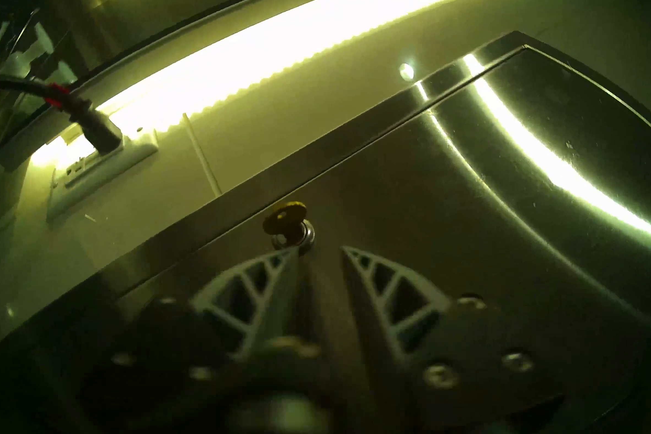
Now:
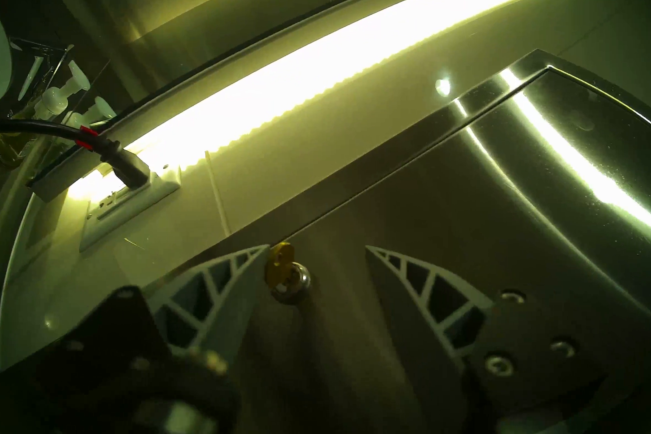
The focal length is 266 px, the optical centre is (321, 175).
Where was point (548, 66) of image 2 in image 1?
[525, 46]
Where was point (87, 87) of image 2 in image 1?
[50, 50]
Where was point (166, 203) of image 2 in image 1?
[143, 167]
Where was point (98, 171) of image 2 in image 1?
[61, 138]
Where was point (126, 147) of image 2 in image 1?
[98, 107]
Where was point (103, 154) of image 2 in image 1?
[73, 114]
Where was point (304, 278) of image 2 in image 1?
[308, 232]
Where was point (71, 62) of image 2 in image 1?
[37, 24]
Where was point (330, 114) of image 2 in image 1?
[315, 80]
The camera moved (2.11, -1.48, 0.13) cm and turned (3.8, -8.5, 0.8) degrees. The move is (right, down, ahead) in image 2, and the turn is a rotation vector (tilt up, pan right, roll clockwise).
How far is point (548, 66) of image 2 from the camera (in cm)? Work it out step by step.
Same point in image 1: (525, 46)
Lens distortion: too large to triangulate
Depth by eye ≈ 19.2 cm
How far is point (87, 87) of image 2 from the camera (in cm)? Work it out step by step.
Same point in image 1: (50, 50)
Lens distortion: too large to triangulate
Depth by eye ≈ 35.6 cm
